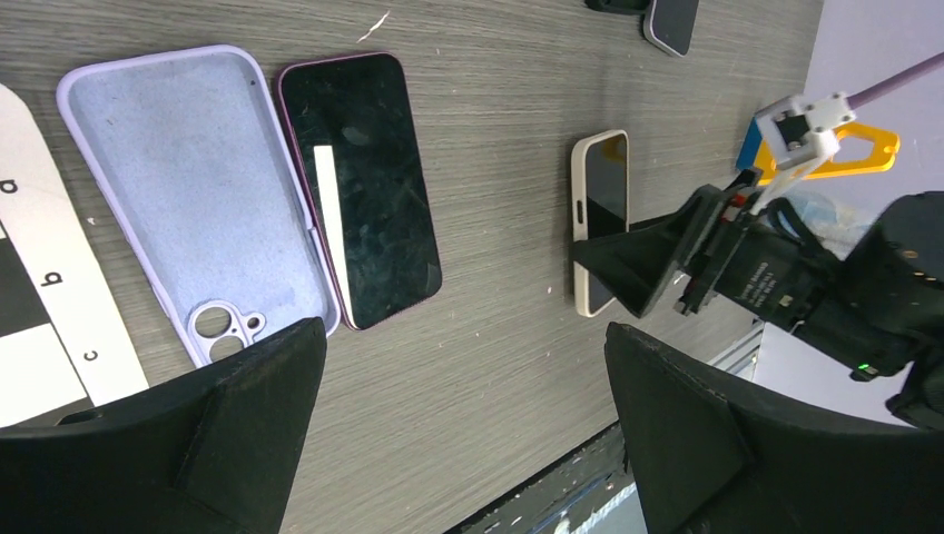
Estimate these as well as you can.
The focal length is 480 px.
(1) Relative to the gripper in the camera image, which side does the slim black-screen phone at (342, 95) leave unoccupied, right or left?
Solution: right
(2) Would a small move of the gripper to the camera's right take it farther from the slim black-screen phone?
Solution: yes
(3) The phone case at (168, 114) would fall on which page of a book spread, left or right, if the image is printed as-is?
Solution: left
